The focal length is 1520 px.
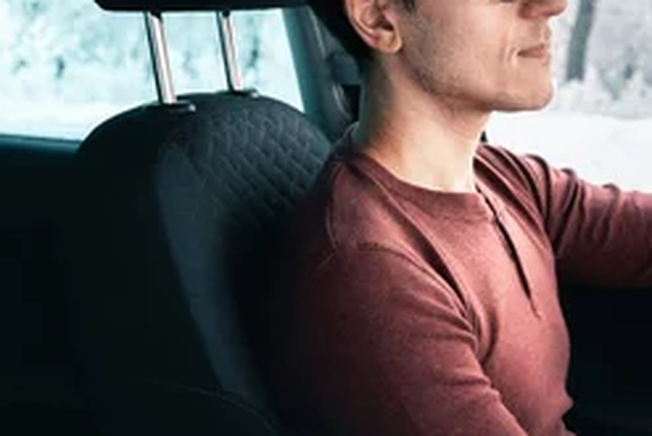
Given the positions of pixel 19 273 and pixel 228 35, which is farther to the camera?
pixel 19 273

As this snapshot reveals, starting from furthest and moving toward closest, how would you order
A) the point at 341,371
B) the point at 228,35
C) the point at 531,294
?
the point at 228,35, the point at 531,294, the point at 341,371

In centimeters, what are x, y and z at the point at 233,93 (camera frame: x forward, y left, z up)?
(182, 11, 15)

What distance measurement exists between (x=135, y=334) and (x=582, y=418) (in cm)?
91

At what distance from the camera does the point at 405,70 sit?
1654 mm

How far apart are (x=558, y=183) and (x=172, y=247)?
67cm

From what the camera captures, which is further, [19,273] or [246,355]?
[19,273]

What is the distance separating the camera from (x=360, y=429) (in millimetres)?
1406

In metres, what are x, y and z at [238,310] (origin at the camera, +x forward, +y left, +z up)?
(1.52, 0.09, -0.09)

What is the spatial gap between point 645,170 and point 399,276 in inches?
38.8

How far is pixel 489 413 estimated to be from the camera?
1.38 m

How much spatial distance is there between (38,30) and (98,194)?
1.17 metres

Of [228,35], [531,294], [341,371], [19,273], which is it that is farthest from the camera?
[19,273]

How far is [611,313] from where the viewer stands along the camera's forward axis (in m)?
2.23

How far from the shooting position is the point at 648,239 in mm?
2001

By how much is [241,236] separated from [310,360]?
20cm

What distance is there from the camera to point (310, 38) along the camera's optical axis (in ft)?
8.65

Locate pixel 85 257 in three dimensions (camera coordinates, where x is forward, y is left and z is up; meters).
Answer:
(1.50, 0.23, -0.04)

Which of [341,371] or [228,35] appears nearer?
[341,371]

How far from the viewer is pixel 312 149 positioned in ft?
6.11

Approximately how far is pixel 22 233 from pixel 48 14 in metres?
0.37

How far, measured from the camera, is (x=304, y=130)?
188 centimetres

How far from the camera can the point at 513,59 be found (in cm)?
165
